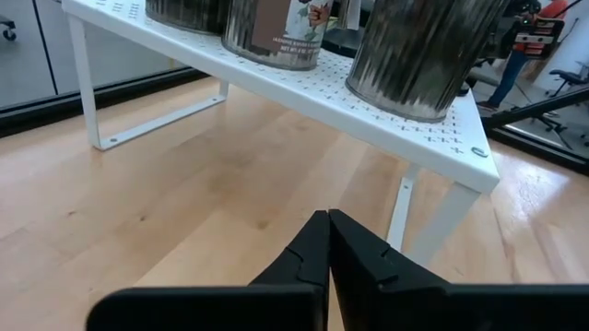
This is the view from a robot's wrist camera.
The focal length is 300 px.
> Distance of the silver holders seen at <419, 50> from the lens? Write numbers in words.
seventeen centimetres
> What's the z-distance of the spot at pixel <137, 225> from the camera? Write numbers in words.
twenty-four centimetres
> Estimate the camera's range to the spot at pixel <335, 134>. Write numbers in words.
forty-seven centimetres
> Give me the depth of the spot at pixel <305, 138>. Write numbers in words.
forty-three centimetres
